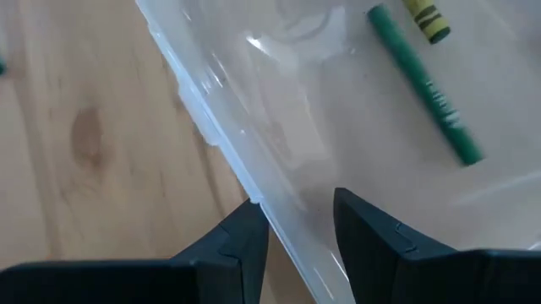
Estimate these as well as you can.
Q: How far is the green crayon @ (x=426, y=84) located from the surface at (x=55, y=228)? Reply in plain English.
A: The direct distance between the green crayon @ (x=426, y=84) and the surface at (x=55, y=228) works out to 0.174 m.
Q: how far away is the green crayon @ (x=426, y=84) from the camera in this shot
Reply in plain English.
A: As far as I can tell, the green crayon @ (x=426, y=84) is 0.109 m from the camera.
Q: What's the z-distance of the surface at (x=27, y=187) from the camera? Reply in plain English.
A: As far as I can tell, the surface at (x=27, y=187) is 0.130 m from the camera.
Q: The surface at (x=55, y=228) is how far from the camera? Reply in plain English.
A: The depth of the surface at (x=55, y=228) is 0.125 m.
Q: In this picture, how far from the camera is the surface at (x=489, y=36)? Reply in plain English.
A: The estimated depth of the surface at (x=489, y=36) from the camera is 0.111 m.
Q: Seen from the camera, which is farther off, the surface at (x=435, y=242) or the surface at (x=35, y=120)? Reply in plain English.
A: Between the surface at (x=35, y=120) and the surface at (x=435, y=242), the one that lies farther from the camera is the surface at (x=35, y=120).
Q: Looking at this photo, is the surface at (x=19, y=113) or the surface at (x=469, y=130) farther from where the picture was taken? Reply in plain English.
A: In terms of distance to the camera, between the surface at (x=19, y=113) and the surface at (x=469, y=130) the larger belongs to the surface at (x=19, y=113).
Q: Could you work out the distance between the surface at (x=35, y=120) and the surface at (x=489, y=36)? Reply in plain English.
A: Measured in 3D, the distance from the surface at (x=35, y=120) to the surface at (x=489, y=36) is 0.211 m.
